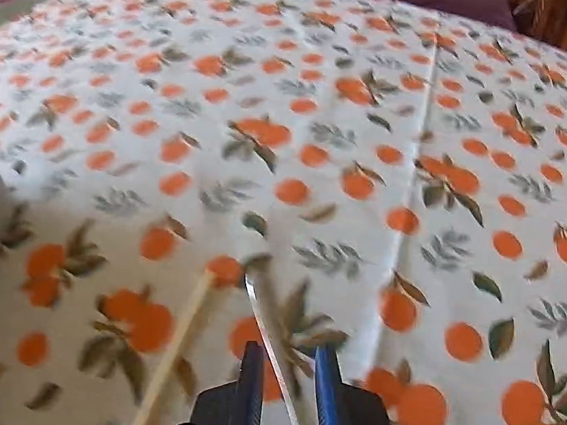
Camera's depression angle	47 degrees
